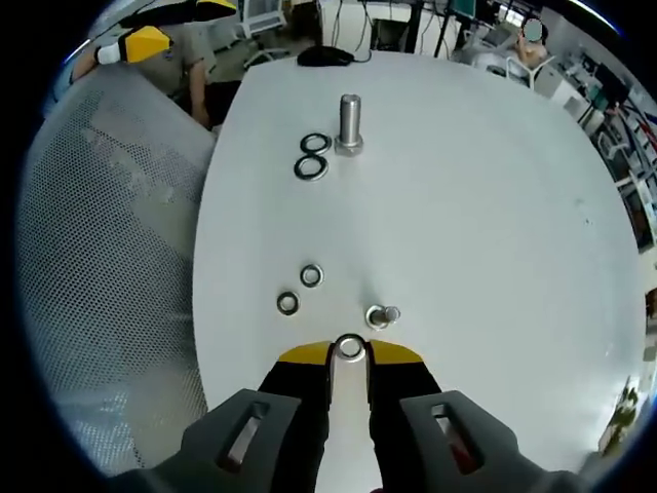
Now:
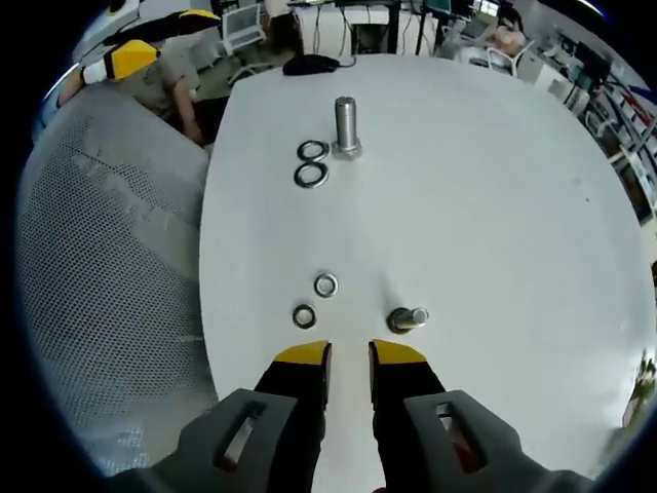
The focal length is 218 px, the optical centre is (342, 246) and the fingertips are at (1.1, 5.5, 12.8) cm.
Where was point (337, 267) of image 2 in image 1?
[324, 259]
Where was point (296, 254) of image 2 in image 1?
[286, 243]
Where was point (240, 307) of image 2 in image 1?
[229, 289]
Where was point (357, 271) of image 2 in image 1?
[343, 265]
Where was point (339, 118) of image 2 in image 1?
[343, 115]
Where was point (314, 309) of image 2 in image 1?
[297, 297]
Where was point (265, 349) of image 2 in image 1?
[249, 332]
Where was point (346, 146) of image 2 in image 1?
[348, 142]
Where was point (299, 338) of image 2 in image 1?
[283, 325]
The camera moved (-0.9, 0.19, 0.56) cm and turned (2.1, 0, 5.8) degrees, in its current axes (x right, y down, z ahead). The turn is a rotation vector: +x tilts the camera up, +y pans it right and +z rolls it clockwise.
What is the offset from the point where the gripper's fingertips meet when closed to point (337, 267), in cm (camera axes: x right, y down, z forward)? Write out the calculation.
Match in image 1: (324, 259)
Lens distortion: small
Corrected for the turn = (324, 259) rotated by (-2.1, 0, -5.8) degrees = (326, 269)
Disparity in x = 326 - 337 = -11 px
Pixels from centre = 326 - 342 = -16 px
Depth = (focal length × move right - pixels from centre × move ahead) / disparity = (218 × (-0.9) - (-16) × 0.56) / (-11) = (-196.2 - (-8.96)) / (-11) = -187.24 / (-11) = 17.0 cm
Right of the camera = (x - centre x) × depth / focal length = (337 - 342) × 17.0 / 218 = -0.4 cm
Down from the camera = (y - centre y) × depth / focal length = (267 - 246) × 17.0 / 218 = 1.6 cm
From the fingertips = (right, down, depth) - fingertips = (-0.4, 1.6, 17.0) - (1.1, 5.5, 12.8) = (-1.5, -3.9, 4.2) cm
Is that point where the fingertips would close? no
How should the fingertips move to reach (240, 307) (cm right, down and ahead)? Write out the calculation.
Match in image 1: (229, 289)
Lens distortion: too large to triangulate
Estimated depth ≈ 16.5 cm
Right of the camera ≈ -8.6 cm
Down from the camera ≈ 5.2 cm
From the fingertips = (right, down, depth) - fingertips = (-8.6, 5.2, 16.5) - (1.1, 5.5, 12.8) = (-9.7, -0.3, 3.7) cm
Is that point where the fingertips would close? no
